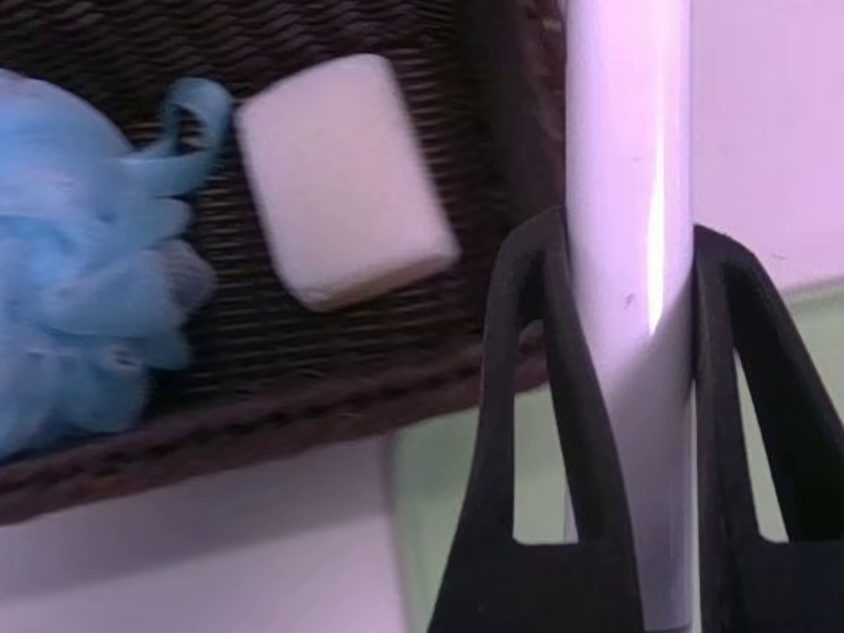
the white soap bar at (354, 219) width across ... 6.1 centimeters
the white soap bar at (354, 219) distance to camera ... 33.4 centimeters
